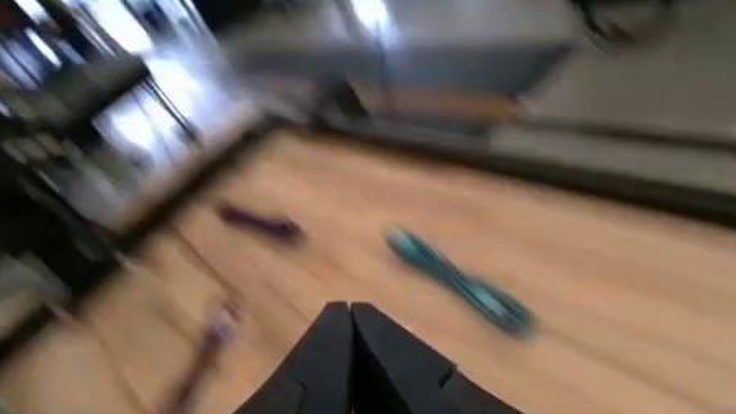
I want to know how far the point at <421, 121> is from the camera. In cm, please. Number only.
242
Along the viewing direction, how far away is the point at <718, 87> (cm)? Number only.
182
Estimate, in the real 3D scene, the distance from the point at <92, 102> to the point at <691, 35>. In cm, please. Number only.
205
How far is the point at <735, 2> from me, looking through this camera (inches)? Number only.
84
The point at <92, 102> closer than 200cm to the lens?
Yes.
